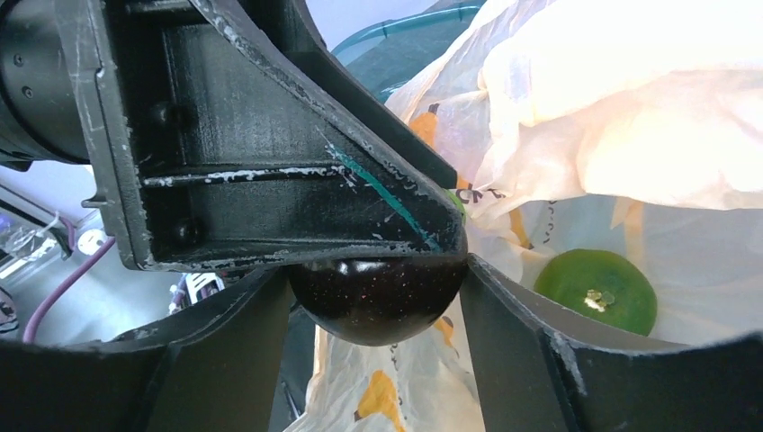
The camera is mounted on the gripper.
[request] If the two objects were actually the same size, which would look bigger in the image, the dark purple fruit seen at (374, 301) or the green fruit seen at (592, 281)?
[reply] the dark purple fruit
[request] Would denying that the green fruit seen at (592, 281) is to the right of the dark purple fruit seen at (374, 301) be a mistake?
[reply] yes
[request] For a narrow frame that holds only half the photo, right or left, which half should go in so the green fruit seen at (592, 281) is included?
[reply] right
